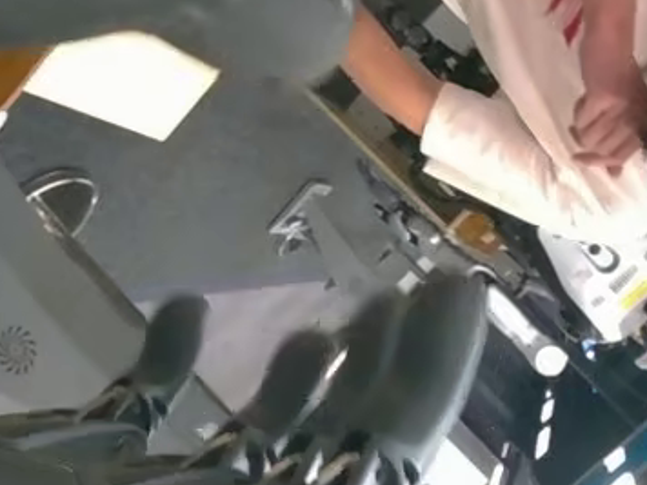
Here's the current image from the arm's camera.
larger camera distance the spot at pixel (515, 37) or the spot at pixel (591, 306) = spot at pixel (591, 306)
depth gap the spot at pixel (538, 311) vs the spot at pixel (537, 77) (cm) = 125
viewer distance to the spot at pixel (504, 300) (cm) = 214
